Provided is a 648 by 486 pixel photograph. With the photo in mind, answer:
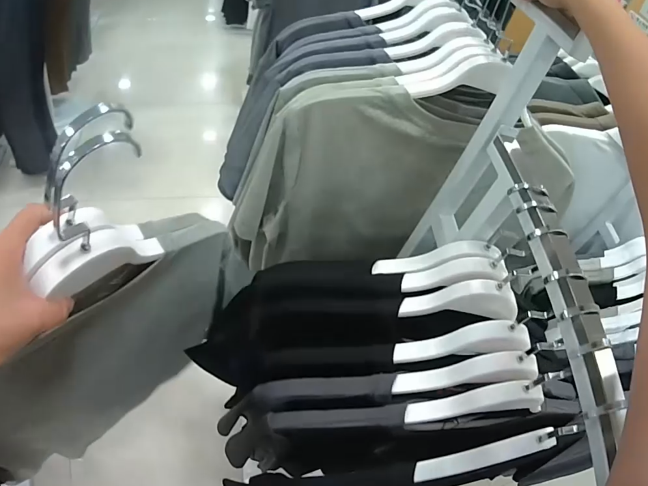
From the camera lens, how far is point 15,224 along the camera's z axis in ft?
0.669

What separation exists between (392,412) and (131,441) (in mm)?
1088

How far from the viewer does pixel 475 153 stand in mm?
433

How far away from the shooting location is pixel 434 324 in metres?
0.419

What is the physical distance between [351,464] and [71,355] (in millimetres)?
492

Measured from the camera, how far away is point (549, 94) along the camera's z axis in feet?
2.042

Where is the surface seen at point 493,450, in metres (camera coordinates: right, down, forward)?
(0.152, 0.184, 0.299)

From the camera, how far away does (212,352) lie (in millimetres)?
541

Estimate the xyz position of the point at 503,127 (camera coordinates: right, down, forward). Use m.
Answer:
(0.191, -0.121, 0.382)

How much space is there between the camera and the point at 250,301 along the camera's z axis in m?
0.478

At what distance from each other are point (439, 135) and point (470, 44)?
0.122 meters

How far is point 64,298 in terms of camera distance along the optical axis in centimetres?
22.7

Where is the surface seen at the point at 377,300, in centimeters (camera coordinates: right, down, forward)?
(5.8, 6.3, 43.4)

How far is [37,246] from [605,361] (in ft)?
1.349

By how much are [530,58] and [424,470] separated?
0.407 m

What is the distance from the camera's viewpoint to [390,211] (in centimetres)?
58.1

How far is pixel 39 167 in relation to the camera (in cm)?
172.5
